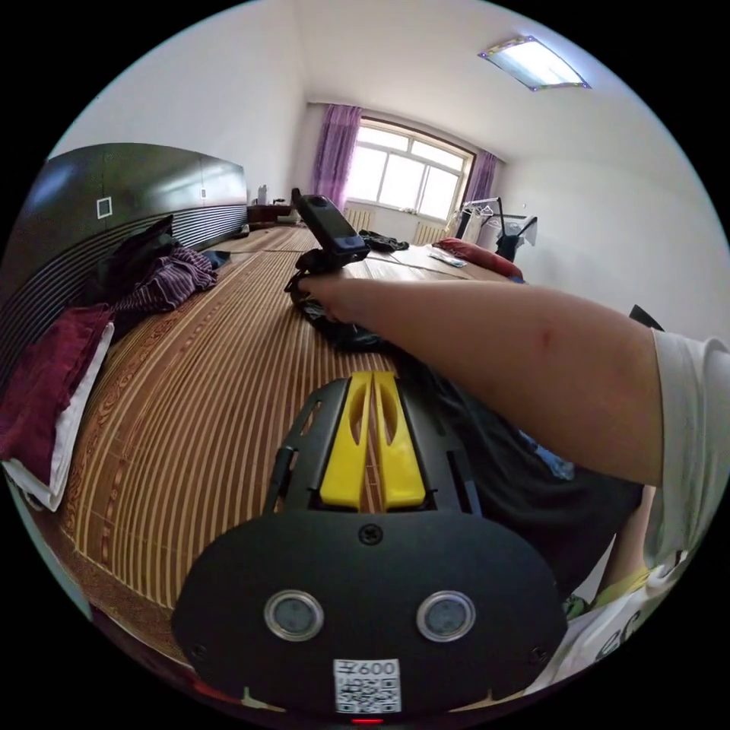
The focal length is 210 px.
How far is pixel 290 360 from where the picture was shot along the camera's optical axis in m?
0.177

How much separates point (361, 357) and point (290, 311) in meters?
0.113

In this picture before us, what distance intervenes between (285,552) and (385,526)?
2.7 cm

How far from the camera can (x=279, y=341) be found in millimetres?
193

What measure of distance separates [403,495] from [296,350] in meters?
0.159

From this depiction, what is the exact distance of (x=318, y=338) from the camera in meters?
0.208

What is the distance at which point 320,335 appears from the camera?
21.2cm

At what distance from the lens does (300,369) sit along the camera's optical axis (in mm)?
171

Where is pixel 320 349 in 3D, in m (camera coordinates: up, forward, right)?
(0.022, 0.195, -0.045)

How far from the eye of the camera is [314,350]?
0.635ft

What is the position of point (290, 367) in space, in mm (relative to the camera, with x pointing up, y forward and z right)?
(4, 170, -66)

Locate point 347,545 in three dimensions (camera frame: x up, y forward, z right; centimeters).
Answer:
(-4.4, 4.3, -0.6)

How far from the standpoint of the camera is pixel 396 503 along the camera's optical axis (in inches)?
2.39

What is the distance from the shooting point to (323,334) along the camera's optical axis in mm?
213

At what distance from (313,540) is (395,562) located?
0.070 feet

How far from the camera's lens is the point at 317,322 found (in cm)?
22.3

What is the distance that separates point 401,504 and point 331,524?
2.4 centimetres
